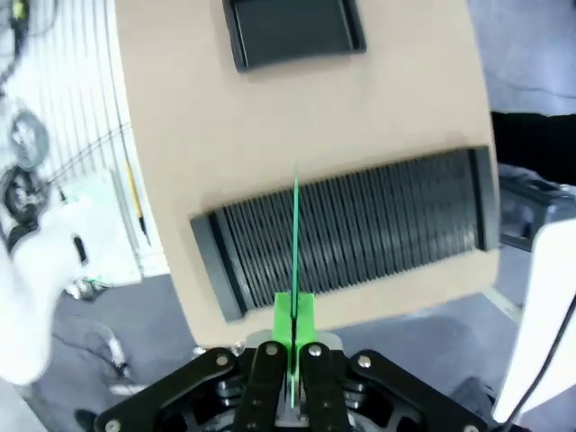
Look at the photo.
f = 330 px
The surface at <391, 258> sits 50.3 cm from the camera.
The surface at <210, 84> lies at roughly 44.8 cm from the camera.
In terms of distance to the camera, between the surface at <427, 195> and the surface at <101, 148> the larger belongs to the surface at <101, 148>.
